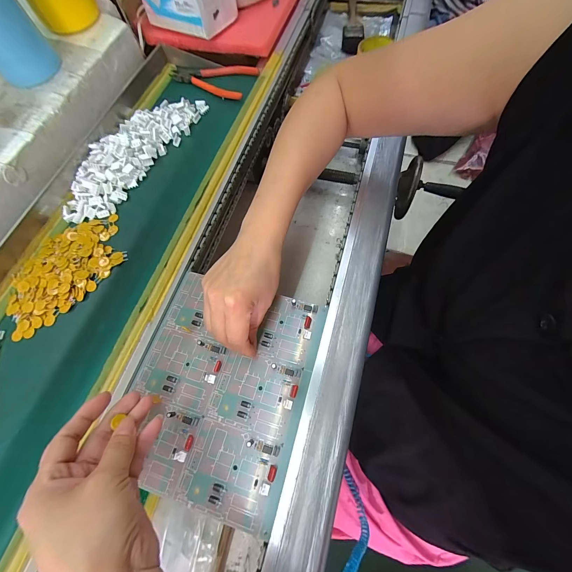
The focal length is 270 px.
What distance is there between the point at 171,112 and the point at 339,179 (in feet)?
0.936

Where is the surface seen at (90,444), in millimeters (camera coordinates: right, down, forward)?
(-150, 121, 210)

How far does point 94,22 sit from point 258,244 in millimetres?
510

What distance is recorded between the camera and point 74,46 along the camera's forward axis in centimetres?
42.2

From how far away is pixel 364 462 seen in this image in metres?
0.333

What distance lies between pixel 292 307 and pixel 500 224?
0.203 metres

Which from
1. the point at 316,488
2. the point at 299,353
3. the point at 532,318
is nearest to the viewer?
the point at 532,318

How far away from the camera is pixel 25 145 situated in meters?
0.359

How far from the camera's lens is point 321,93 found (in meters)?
0.289

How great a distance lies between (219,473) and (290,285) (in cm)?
26.4

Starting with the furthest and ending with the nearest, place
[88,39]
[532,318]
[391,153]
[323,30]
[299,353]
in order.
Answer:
1. [323,30]
2. [88,39]
3. [391,153]
4. [299,353]
5. [532,318]

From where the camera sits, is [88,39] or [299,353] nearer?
[299,353]

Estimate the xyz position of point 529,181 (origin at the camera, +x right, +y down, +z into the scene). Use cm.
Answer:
(16.2, -7.0, 18.2)

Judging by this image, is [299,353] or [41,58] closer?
[299,353]

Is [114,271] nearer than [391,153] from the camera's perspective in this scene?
Yes

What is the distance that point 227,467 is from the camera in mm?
257

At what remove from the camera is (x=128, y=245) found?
1.139 ft

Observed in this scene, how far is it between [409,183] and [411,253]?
0.623 ft

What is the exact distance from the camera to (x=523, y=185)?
0.609ft

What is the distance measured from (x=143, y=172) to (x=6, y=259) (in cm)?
20.3

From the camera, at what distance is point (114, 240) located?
351 millimetres

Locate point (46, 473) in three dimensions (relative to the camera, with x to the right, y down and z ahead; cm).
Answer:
(-15.6, 12.2, 17.8)

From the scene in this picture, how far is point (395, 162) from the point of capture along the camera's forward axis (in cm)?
37.8
